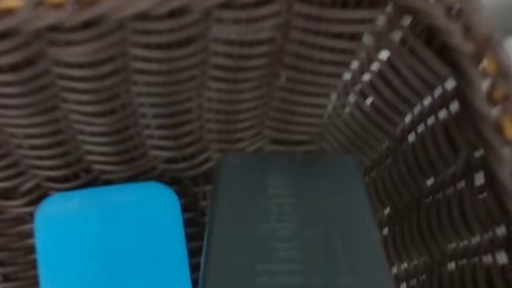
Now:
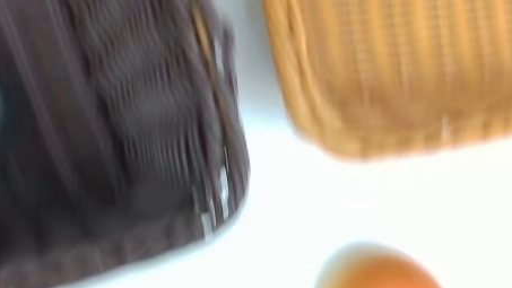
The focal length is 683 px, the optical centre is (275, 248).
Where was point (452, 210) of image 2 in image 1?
out of view
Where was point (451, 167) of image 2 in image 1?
out of view
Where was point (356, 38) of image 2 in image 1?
out of view
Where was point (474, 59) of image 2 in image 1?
out of view
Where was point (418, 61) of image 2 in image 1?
out of view
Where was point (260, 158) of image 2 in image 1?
out of view
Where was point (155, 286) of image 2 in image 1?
out of view
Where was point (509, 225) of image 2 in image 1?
out of view
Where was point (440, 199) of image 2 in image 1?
out of view
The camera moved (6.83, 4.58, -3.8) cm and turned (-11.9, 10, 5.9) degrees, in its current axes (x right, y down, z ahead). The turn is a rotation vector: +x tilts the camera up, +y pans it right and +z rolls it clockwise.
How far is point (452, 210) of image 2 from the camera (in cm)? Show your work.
Same point in image 1: out of view, so can't triangulate
Depth ≈ 38.6 cm
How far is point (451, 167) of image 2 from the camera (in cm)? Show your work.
Same point in image 1: out of view, so can't triangulate
Depth ≈ 38.3 cm
